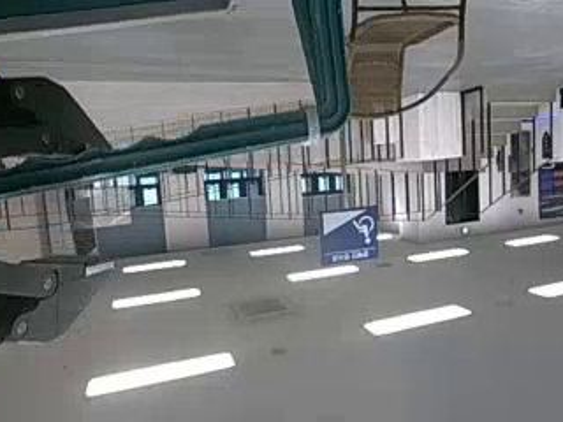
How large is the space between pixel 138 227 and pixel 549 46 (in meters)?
7.463

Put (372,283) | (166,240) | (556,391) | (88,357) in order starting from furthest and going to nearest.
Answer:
(166,240), (372,283), (88,357), (556,391)

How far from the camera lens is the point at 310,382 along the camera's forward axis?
10.097 ft

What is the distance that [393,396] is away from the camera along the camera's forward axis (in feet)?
9.207

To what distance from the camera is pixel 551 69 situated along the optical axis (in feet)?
14.102

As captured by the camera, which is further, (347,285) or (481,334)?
(347,285)

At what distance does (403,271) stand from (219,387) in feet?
11.690

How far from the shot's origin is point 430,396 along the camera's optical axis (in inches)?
108.62

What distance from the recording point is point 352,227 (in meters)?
4.098

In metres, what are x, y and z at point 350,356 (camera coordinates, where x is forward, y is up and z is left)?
(3.430, -1.309, -0.621)

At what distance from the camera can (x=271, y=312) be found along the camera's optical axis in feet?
15.154

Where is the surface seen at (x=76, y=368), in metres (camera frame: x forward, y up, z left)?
(3.595, -1.530, 1.986)

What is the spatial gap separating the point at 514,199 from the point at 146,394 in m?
7.796

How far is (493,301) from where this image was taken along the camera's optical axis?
14.484ft

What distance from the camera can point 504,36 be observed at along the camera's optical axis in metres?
3.096

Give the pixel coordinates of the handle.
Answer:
(159,150)

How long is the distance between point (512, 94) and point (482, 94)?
0.475 metres
